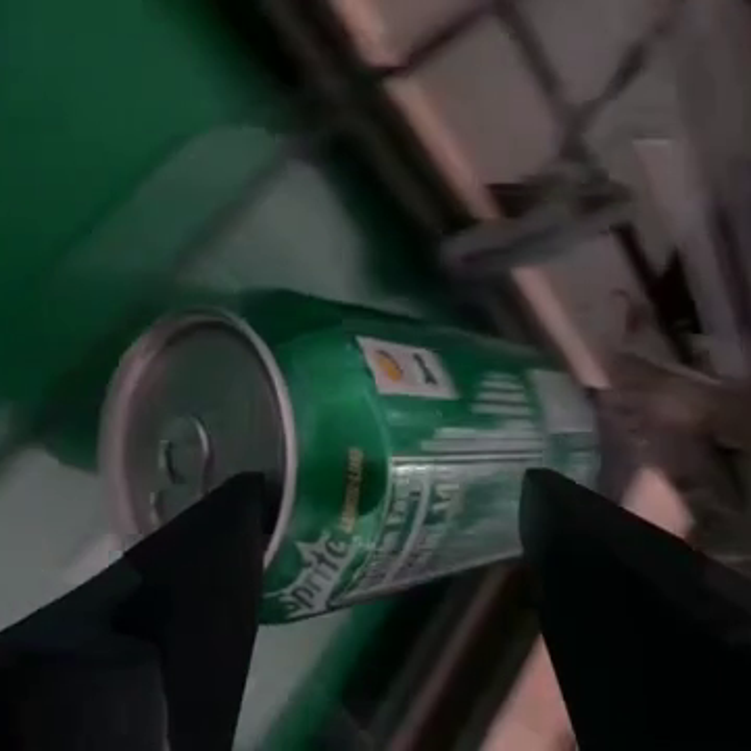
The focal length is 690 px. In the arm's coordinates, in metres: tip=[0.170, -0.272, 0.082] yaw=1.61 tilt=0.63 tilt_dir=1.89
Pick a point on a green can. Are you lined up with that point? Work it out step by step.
Green can: at (370, 470)
Where the gripper would land if lowered straight down: (349, 483)
Error right in the picture ≈ 0.005 m
Error up in the picture ≈ 0.001 m
Picture right, in the arm's axes = (cos(yaw), sin(yaw)) = (cos(1.61), sin(1.61)) = (-0.039, 0.999)
Picture up, in the arm's axes = (-sin(yaw), cos(yaw)) = (-0.999, -0.039)
Move = error right × picture right + error up × picture up = 0.005 × (-0.039, 0.999) + 0.001 × (-0.999, -0.039) = (-0.001, 0.005) m
Target = tip + move = (0.170, -0.272) + (-0.001, 0.005) = (0.169, -0.267) m
Distance to move = √((-0.001)² + 0.005²) = 0.005 m
Lined up (within 0.02 m)? 0.005 < 0.02, so yes
